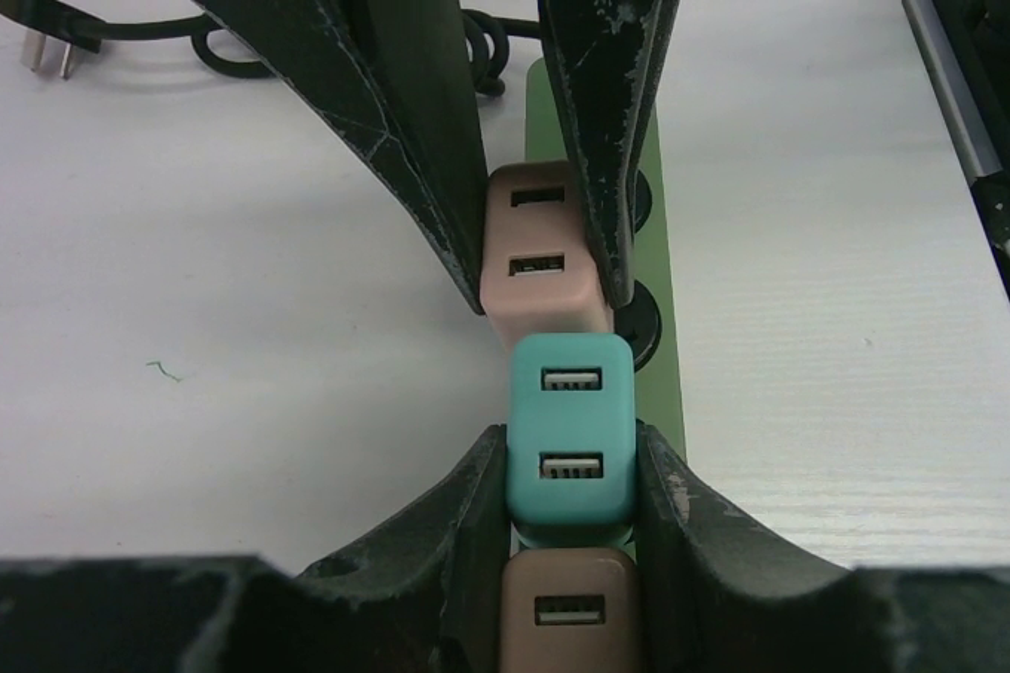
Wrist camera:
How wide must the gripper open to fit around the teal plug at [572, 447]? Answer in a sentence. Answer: In reality, the teal plug at [572, 447] is 1.0 inches wide.
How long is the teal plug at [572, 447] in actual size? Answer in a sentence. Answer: The overall length of the teal plug at [572, 447] works out to 1.5 inches.
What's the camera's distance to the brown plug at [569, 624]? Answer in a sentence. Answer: By my estimate, the brown plug at [569, 624] is 4.4 inches from the camera.
